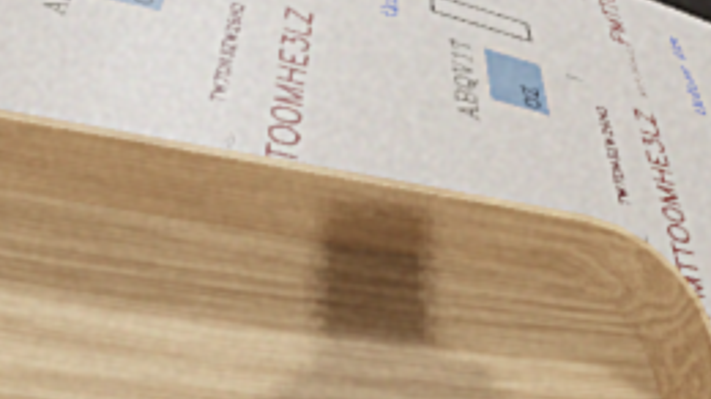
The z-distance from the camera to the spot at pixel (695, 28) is 0.462m.
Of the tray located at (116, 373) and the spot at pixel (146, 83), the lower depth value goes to the tray located at (116, 373).
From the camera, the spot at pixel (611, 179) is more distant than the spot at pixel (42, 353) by 0.130m.
